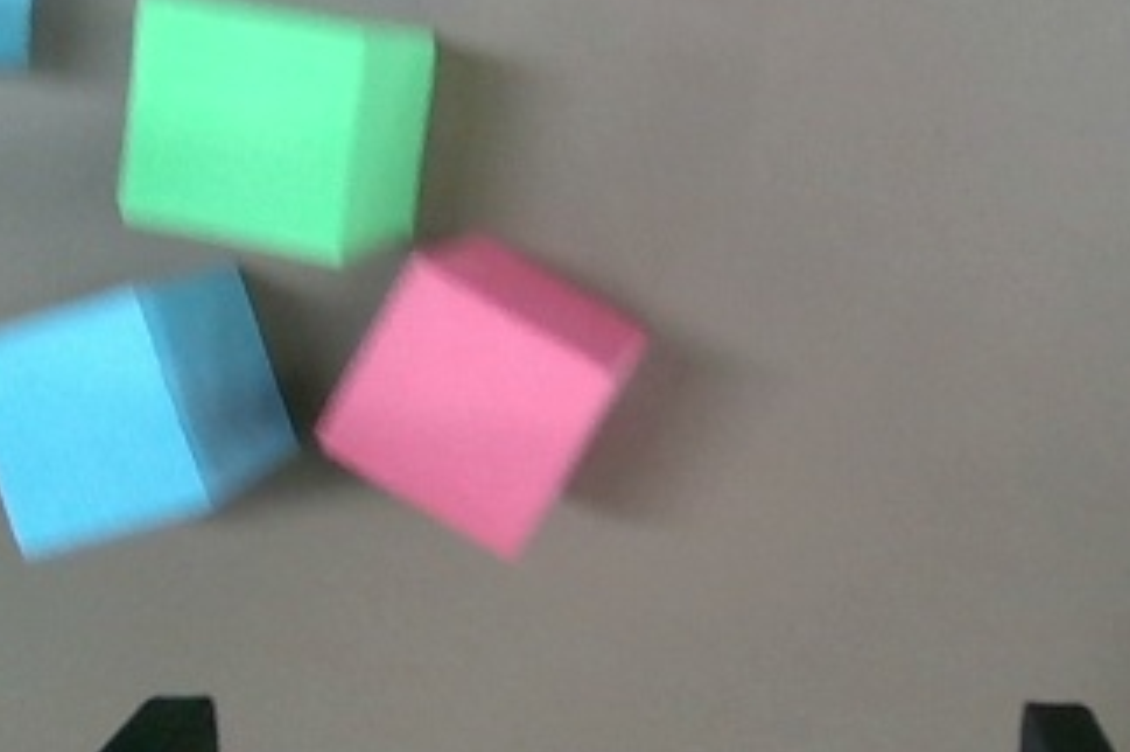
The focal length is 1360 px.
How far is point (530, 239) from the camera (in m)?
0.41
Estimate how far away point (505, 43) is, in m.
0.40
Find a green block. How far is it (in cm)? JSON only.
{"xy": [278, 120], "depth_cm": 34.9}
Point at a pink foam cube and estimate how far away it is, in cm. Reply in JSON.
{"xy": [470, 400], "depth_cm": 35.5}
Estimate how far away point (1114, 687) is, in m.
0.41
